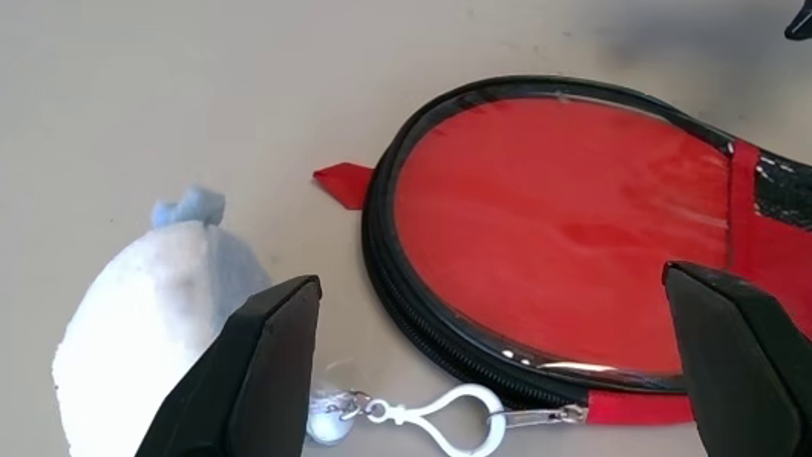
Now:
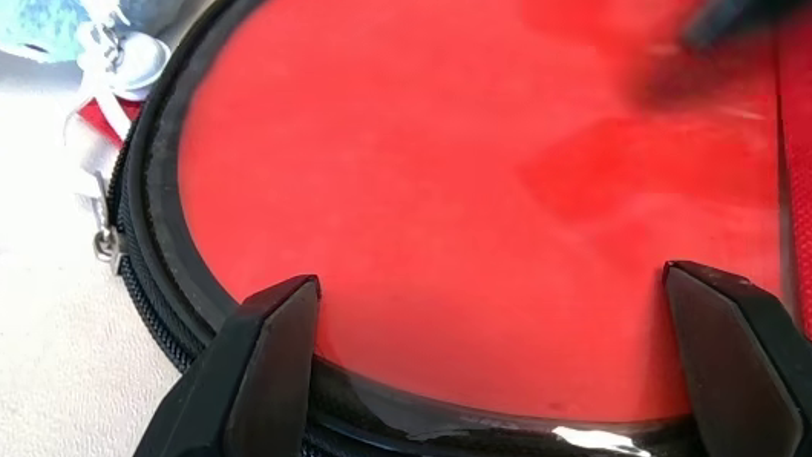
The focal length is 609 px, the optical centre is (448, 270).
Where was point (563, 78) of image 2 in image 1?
[622, 218]
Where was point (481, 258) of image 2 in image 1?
[581, 316]
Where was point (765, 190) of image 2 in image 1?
hidden
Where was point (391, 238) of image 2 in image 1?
[533, 301]
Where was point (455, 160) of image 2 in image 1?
[565, 261]
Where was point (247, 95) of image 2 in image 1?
[444, 211]
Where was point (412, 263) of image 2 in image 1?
[545, 315]
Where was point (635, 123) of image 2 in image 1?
[662, 249]
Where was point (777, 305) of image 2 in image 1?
on the gripper
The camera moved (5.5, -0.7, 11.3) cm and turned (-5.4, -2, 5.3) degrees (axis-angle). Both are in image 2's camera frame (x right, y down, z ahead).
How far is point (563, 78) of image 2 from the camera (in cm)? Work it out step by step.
Match in image 1: (622, 218)
Lens distortion: small
With the camera's turn undone = (622, 218) rotated by (5.4, 2, -5.3) degrees = (639, 141)
Disparity in x = 639 - 563 = 76 px
Pixels from centre = 639 - 448 = 191 px
Depth = (focal length × move right - pixels from centre × move ahead) / disparity = (609 × 5.5 - 191 × 11.3) / 76 = (3349.5 - 2158.3) / 76 = 1191.2 / 76 = 15.7 cm
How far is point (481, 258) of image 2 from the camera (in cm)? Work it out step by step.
Match in image 1: (581, 316)
Lens distortion: small
With the camera's turn undone = (581, 316) rotated by (5.4, 2, -5.3) degrees = (604, 245)
Disparity in x = 604 - 481 = 123 px
Pixels from centre = 604 - 448 = 156 px
Depth = (focal length × move right - pixels from centre × move ahead) / disparity = (609 × 5.5 - 156 × 11.3) / 123 = (3349.5 - 1762.8) / 123 = 1586.7 / 123 = 12.9 cm
